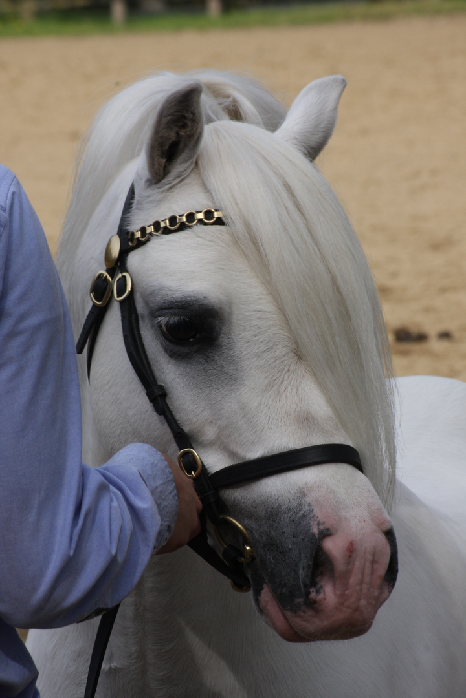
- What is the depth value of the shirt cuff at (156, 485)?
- 93.4 centimetres
